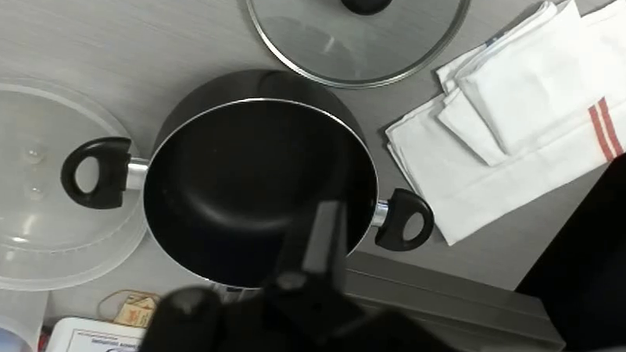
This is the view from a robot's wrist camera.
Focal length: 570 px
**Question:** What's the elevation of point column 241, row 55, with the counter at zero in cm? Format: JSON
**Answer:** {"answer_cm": 0.0}

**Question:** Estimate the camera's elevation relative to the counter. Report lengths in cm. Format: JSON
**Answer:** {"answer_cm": 60.7}

